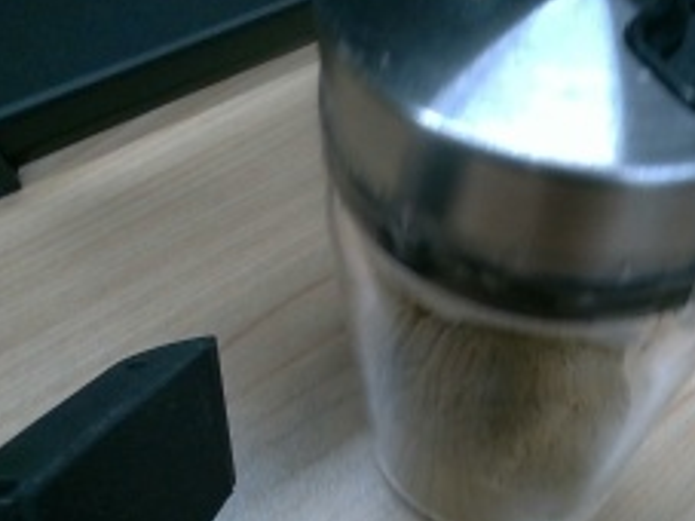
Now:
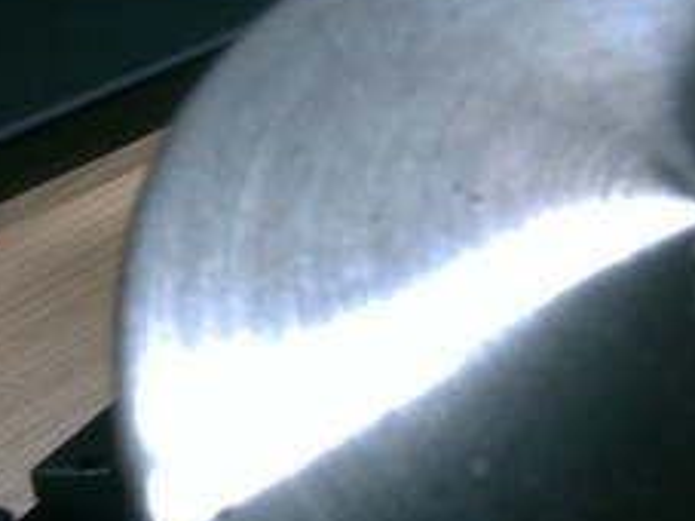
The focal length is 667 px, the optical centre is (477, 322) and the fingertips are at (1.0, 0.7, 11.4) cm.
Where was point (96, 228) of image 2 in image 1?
[118, 180]
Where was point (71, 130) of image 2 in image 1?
[99, 100]
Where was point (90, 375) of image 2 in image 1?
[124, 291]
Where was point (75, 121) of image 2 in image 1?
[102, 92]
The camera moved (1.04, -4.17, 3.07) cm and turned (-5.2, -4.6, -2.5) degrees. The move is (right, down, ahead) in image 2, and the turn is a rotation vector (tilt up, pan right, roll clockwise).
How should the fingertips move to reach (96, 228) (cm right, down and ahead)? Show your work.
Same point in image 1: (118, 180)
Lens distortion: small
Corrected for the turn = (118, 180) rotated by (5.2, 4.6, 2.5) degrees = (184, 108)
Disparity in y = 108 − 228 = -120 px
Pixels from centre = 108 − 322 = -214 px
Depth = (focal length × move down − pixels from centre × move ahead) / disparity = (667 × (-4.17) − (-214) × 3.07) / (-120) = (-2781.39 − (-656.98)) / (-120) = -2124.41 / (-120) = 17.7 cm
Right of the camera = (x − centre x) × depth / focal length = (96 − 477) × 17.7 / 667 = -10.1 cm
Down from the camera = (y − centre y) × depth / focal length = (228 − 322) × 17.7 / 667 = -2.5 cm
From the fingertips = (right, down, depth) − fingertips = (-10.1, -2.5, 17.7) − (1.0, 0.7, 11.4) = (-11.1, -3.2, 6.3) cm
Between the fingers? no
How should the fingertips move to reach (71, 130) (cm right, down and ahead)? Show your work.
Same point in image 1: (99, 100)
Lens distortion: small
Corrected for the turn = (99, 100) rotated by (5.2, 4.6, 2.5) degrees = (166, 26)
Disparity in y = 26 − 130 = -104 px
Pixels from centre = 26 − 322 = -296 px
Depth = (focal length × move down − pixels from centre × move ahead) / disparity = (667 × (-4.17) − (-296) × 3.07) / (-104) = (-2781.39 − (-908.72)) / (-104) = -1872.67 / (-104) = 18.0 cm
Right of the camera = (x − centre x) × depth / focal length = (71 − 477) × 18.0 / 667 = -11.0 cm
Down from the camera = (y − centre y) × depth / focal length = (130 − 322) × 18.0 / 667 = -5.2 cm
From the fingertips = (right, down, depth) − fingertips = (-11.0, -5.2, 18.0) − (1.0, 0.7, 11.4) = (-12.0, -5.9, 6.6) cm
Between the fingers? no
